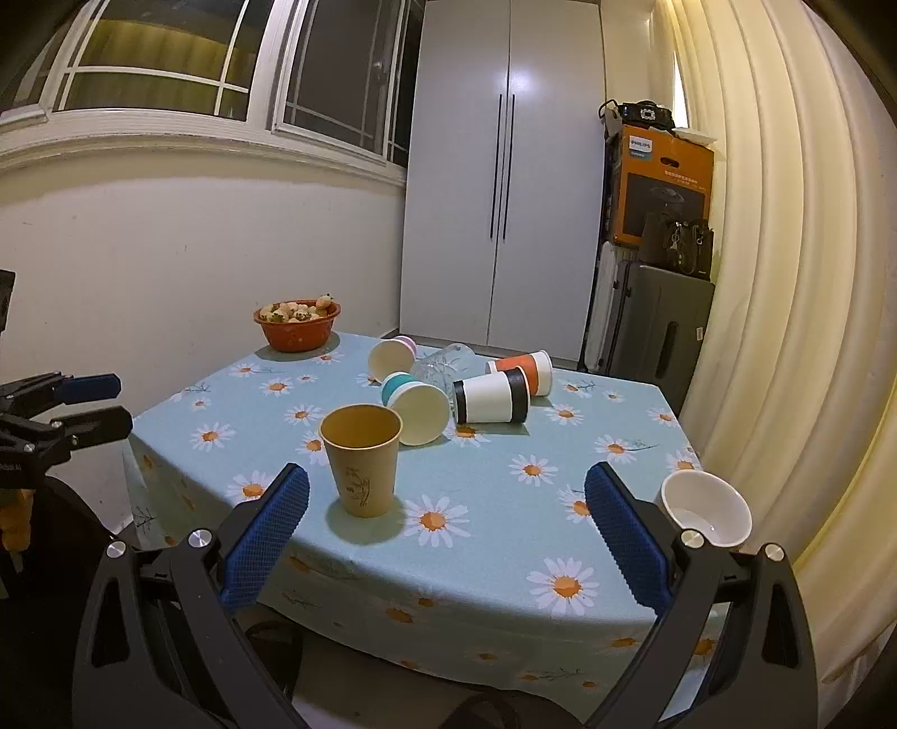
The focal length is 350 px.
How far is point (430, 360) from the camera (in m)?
0.481
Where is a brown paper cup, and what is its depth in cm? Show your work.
Location: (359, 436)
Edge pixels: (327, 456), (396, 464)
Span in the image = √((396 - 327)² + (464 - 456)²) = 69 px
True span ≈ 5.7 cm
Distance = focal length × true span / span in the image = 350 × 5.7 / 69 = 28.9 cm
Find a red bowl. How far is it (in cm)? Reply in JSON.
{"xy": [300, 335], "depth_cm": 60.7}
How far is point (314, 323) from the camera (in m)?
0.610
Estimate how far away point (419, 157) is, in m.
1.558
